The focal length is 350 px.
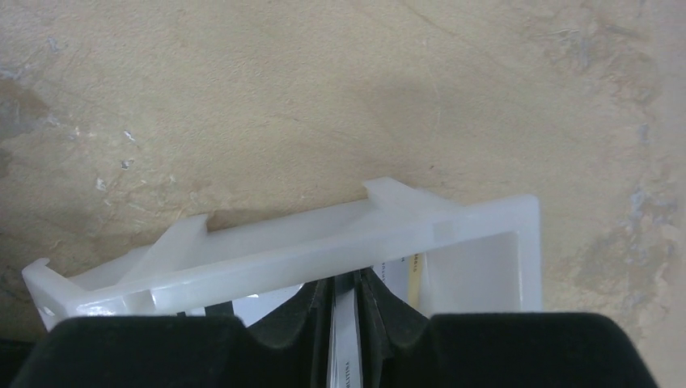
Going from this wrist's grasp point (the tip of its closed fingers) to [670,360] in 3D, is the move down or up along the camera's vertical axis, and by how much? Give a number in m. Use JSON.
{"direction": "down", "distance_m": 0.099}

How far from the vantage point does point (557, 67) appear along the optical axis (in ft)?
0.644

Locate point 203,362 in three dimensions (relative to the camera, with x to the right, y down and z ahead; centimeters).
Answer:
(-1.4, 1.5, 3.3)

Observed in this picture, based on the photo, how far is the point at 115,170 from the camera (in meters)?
0.156

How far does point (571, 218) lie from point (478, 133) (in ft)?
0.290

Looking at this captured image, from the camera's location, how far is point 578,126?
20.7 centimetres

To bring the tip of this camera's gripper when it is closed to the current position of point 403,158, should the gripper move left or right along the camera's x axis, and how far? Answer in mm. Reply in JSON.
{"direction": "right", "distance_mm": 30}

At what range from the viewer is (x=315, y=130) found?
17.3 centimetres

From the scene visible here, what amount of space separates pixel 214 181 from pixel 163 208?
0.027 metres

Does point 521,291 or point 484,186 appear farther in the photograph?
point 484,186

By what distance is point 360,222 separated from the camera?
0.167 m

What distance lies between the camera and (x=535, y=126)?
20.1cm

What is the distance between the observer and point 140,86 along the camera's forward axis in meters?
0.152

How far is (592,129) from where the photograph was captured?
210 mm

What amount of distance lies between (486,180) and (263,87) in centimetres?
13.1

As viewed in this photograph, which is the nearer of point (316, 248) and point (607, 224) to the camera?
point (316, 248)

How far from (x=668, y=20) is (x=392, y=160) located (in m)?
0.189

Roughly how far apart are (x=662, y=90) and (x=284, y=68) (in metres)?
0.231

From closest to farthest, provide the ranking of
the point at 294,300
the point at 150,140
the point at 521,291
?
the point at 294,300
the point at 521,291
the point at 150,140

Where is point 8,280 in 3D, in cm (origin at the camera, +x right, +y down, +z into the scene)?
(-15.3, 3.6, 15.6)

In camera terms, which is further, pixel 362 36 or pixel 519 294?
pixel 362 36

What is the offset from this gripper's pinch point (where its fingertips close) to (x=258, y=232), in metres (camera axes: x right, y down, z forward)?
(-0.042, -0.010, 0.021)

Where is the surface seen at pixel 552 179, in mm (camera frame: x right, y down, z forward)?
(123, -12, 211)

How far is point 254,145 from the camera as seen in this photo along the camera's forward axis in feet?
0.551

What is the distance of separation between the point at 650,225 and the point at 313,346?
0.263 meters

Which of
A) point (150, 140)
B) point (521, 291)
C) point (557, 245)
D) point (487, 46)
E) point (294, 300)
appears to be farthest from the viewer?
point (557, 245)

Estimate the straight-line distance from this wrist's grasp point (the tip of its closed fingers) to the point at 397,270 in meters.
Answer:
0.048
